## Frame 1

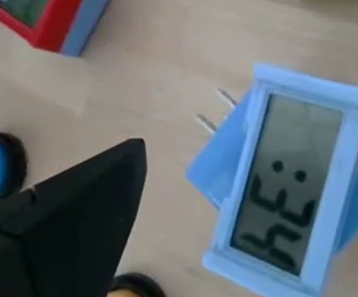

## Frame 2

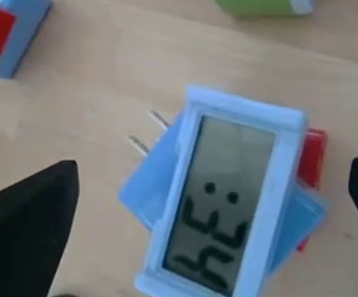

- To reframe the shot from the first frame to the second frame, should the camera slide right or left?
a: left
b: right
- b: right
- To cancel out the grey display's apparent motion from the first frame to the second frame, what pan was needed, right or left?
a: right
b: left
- b: left
